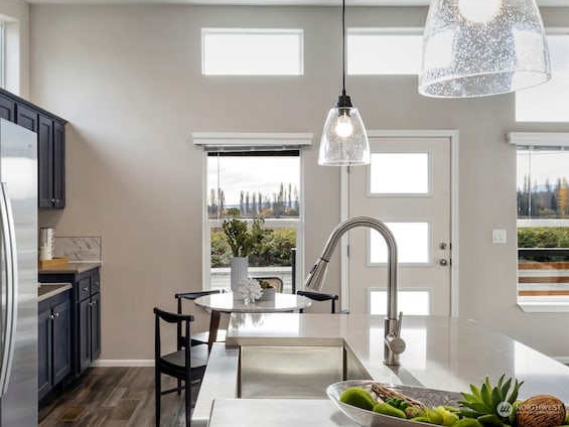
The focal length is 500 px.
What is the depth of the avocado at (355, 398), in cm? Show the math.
Edge pixels: (342, 392), (375, 403)
True size ≈ 6.3 cm
Size in the image = √((375 - 342)² + (403 - 392)²) = 35 px
Distance from the camera = focal length · true size / size in the image = 500 · 6.3 / 35 = 90.0 cm
